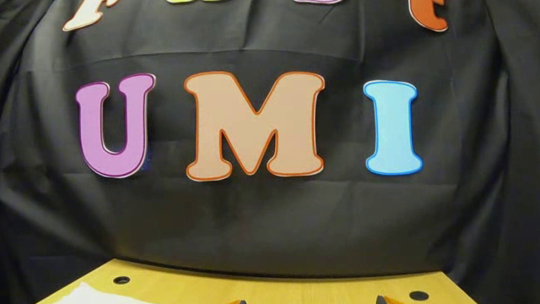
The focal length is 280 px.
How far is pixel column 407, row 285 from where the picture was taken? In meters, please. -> Looks like 0.576 meters.
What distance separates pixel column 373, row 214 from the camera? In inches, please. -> I'd say 24.4 inches.
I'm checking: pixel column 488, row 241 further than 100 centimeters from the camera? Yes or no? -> No.
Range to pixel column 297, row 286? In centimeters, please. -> About 62.4 centimeters.
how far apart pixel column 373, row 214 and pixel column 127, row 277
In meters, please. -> They're about 0.713 meters apart.
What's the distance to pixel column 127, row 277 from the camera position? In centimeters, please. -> 62.4 centimeters from the camera.
